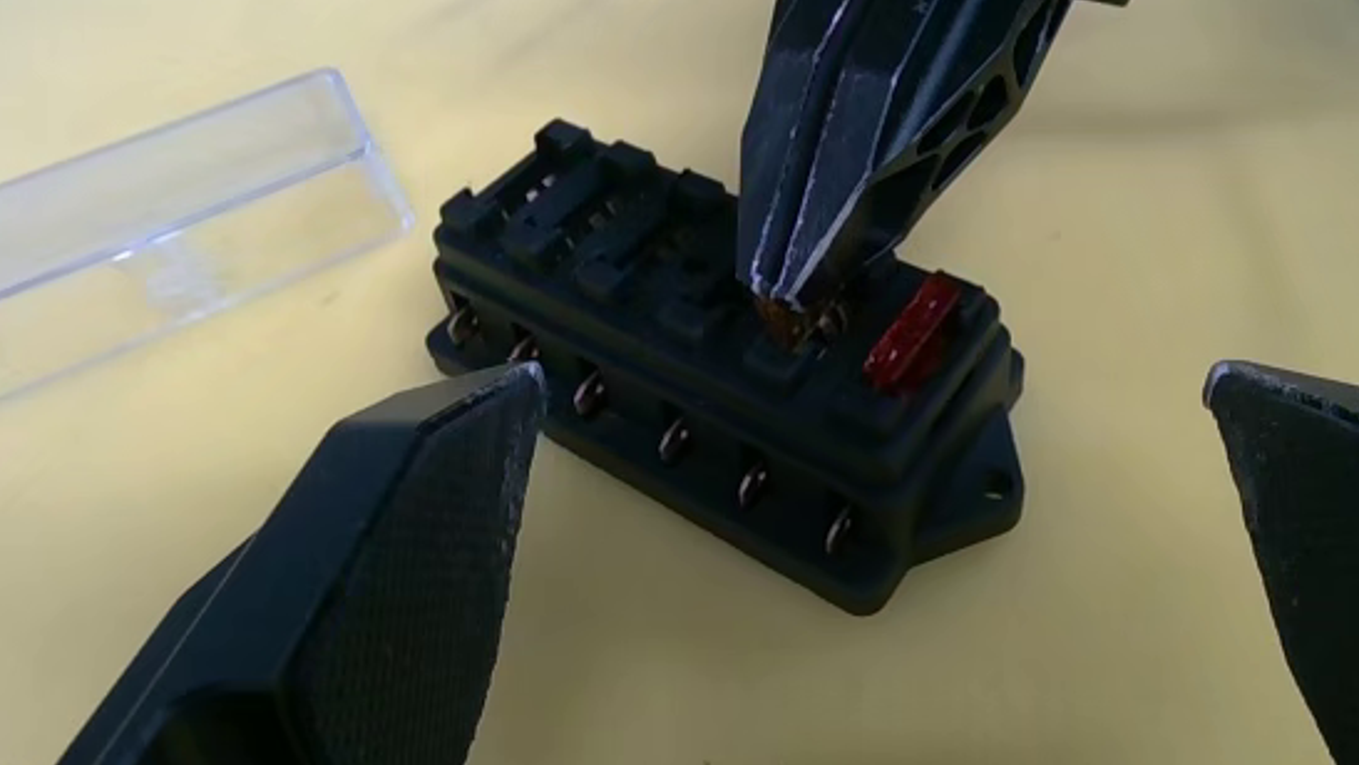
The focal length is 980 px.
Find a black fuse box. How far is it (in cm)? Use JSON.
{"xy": [587, 267], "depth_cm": 14.8}
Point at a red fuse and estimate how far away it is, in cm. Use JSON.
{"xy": [908, 353], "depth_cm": 12.7}
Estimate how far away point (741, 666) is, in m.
0.137
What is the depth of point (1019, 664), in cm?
13.2
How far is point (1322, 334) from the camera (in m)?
0.165
